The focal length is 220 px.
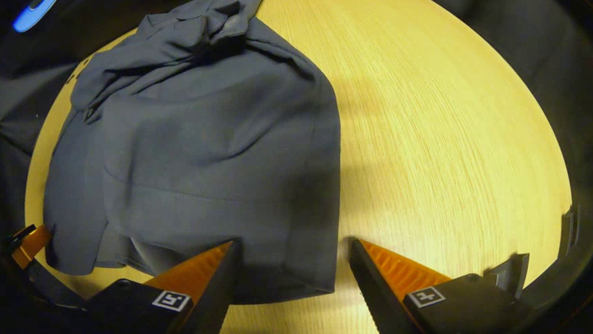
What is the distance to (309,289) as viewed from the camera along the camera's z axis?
0.135 metres

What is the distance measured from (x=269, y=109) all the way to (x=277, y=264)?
14.6 cm

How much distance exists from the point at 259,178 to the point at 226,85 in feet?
0.422

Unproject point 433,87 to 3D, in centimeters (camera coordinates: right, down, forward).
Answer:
(15.3, -9.7, 19.1)

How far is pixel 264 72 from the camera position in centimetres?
21.2

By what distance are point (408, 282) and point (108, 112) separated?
23.6cm

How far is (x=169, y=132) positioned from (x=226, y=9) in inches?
9.81

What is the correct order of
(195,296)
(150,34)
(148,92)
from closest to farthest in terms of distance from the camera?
(195,296) → (148,92) → (150,34)

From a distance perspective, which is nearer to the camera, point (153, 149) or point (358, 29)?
point (153, 149)

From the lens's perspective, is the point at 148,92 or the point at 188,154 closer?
the point at 188,154

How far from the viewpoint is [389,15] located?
25.7cm

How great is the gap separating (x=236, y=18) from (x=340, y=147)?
0.891ft

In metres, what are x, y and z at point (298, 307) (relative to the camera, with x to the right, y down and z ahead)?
(0.002, 0.120, 0.133)

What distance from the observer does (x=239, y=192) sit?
0.160 metres

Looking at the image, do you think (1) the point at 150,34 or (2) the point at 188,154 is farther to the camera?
(1) the point at 150,34

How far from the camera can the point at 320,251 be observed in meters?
0.143

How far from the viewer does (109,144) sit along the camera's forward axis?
12.3cm

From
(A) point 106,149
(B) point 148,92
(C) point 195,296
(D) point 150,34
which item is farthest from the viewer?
(D) point 150,34

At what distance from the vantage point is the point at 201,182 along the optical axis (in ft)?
0.521

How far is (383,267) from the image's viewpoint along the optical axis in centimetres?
10.4

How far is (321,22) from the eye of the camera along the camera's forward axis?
25.9 centimetres

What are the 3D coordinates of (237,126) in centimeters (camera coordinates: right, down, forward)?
(-5.0, -3.8, 17.4)

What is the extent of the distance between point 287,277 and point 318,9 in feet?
1.389
